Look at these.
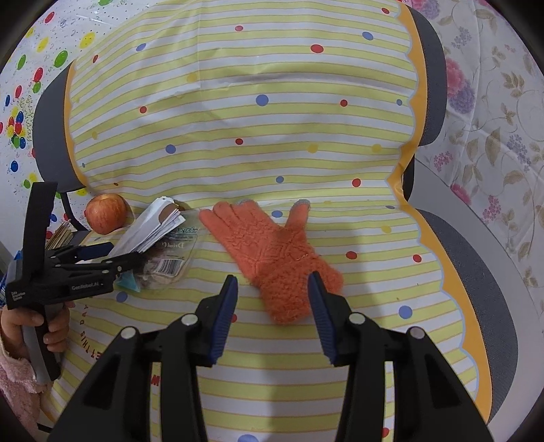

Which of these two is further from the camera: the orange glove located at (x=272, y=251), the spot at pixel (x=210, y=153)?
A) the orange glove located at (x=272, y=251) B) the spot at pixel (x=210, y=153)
B
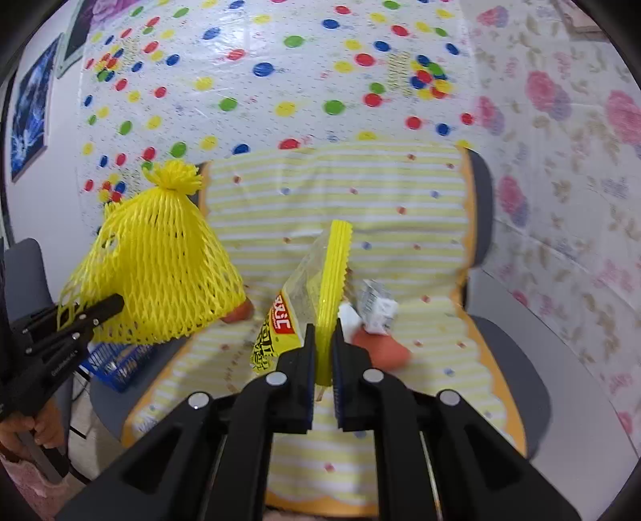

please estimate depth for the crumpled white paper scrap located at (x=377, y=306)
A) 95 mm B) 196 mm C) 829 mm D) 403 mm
D
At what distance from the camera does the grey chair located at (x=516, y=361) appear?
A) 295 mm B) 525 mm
A
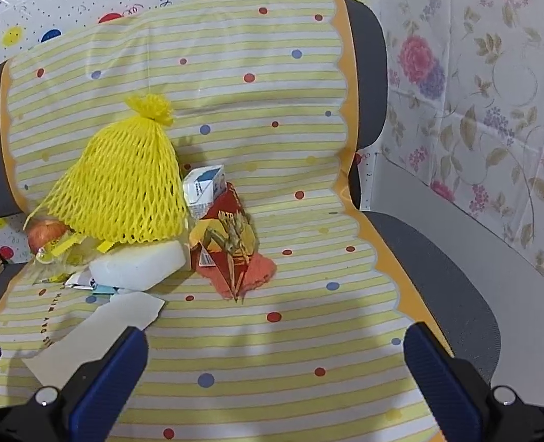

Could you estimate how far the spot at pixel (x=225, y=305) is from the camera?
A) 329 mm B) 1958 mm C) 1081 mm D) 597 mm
A
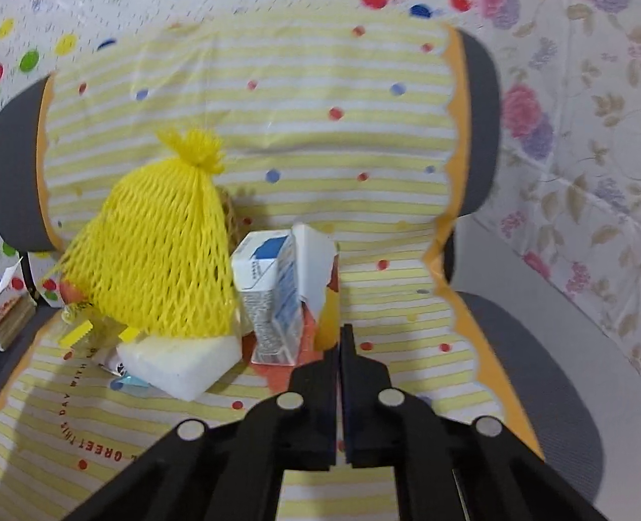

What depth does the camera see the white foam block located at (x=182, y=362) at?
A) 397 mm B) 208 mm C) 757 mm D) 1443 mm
B
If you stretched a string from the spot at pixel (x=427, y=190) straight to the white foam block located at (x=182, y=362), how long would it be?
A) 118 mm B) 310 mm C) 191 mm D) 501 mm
B
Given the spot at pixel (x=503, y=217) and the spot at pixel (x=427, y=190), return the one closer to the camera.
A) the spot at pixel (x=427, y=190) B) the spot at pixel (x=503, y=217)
A
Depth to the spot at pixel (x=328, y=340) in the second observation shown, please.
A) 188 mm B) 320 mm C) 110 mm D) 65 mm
C
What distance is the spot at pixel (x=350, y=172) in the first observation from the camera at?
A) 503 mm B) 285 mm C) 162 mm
B
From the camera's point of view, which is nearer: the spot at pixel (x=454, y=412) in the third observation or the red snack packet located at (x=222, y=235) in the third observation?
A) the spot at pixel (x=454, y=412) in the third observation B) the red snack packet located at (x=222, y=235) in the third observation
A
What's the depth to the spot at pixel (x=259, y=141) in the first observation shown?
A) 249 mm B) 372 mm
A
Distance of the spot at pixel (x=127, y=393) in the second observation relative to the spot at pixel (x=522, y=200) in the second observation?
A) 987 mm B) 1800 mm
A
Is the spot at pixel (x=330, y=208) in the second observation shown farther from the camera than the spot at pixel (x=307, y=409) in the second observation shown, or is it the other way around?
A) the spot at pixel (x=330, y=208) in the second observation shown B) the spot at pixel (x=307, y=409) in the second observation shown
A
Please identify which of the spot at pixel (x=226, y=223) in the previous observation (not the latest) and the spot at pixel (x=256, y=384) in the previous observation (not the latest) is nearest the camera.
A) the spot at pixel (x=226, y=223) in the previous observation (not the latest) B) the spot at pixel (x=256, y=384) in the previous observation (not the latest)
B
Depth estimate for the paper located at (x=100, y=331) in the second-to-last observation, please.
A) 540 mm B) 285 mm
B
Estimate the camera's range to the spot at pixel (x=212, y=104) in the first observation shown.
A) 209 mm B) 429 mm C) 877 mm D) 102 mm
A
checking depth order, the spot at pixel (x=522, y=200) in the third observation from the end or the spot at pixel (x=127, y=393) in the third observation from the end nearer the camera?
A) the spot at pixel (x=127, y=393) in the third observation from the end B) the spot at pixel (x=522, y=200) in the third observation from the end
A
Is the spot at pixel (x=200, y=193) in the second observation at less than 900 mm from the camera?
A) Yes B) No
A
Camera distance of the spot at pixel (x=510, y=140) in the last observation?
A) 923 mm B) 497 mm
B
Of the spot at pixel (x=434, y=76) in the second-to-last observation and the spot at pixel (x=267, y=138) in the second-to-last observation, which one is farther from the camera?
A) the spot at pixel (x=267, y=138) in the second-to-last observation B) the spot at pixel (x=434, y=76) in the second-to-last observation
B
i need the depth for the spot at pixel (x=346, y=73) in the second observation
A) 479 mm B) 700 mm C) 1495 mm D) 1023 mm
A
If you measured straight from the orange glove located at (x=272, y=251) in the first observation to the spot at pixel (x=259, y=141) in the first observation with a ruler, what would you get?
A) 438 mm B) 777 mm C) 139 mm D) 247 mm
C
